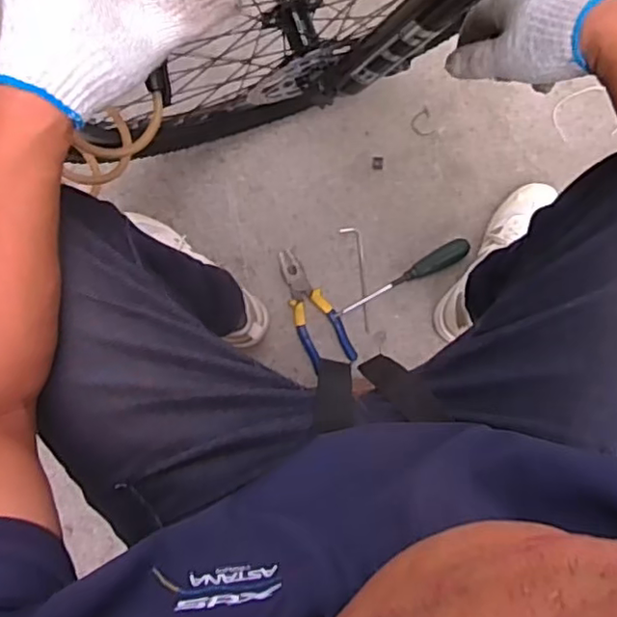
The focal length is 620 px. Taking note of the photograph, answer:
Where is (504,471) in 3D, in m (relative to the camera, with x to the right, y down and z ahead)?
(0.119, 0.099, 0.375)

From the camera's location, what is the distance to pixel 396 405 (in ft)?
1.805

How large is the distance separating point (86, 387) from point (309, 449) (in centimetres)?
18.1

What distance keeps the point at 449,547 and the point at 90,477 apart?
1.392 ft

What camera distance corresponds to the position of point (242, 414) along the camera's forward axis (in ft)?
1.675

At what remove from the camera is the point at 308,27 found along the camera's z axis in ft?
2.133

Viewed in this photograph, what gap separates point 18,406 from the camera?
423mm

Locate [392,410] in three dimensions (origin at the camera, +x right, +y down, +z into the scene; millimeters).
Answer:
(75, 90, 548)

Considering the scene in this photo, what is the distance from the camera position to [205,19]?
394 millimetres

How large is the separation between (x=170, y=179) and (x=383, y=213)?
1.084 ft

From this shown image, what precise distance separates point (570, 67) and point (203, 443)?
41.0 centimetres

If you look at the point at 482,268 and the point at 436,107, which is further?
the point at 436,107

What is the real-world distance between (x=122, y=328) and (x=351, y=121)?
603mm

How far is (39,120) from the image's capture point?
1.226 feet

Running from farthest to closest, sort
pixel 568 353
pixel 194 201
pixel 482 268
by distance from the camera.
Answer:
1. pixel 194 201
2. pixel 482 268
3. pixel 568 353

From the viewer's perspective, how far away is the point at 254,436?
1.678 ft

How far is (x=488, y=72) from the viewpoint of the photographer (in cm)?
52.4

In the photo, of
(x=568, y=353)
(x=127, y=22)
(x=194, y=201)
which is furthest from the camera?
(x=194, y=201)

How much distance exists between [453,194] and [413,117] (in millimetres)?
133

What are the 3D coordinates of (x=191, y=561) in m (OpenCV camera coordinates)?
(-0.067, 0.144, 0.353)

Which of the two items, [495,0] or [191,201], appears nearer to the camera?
[495,0]

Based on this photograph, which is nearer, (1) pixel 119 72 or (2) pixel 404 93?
(1) pixel 119 72

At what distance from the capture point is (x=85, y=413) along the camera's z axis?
0.476 metres
